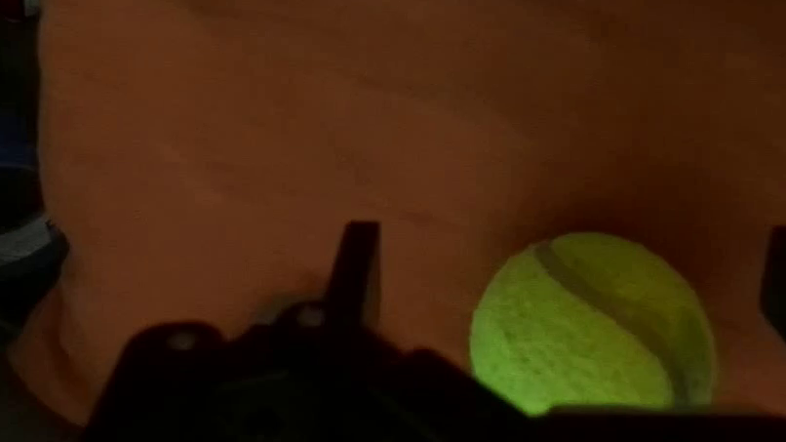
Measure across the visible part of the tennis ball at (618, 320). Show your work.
True size ≈ 5.9 cm
Endpoints: (470, 327), (706, 317)
Size in pixels = √((706 − 470)² + (327 − 317)²) = 236 px
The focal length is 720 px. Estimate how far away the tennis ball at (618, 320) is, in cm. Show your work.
Distance from the camera = focal length × true size / size in pixels = 720 × 5.9 / 236 = 18.0 cm
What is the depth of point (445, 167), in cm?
19.7
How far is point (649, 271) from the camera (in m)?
0.18
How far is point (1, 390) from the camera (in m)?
0.36
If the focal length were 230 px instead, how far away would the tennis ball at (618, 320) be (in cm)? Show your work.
Distance from the camera = focal length × true size / size in pixels = 230 × 5.9 / 236 = 5.8 cm
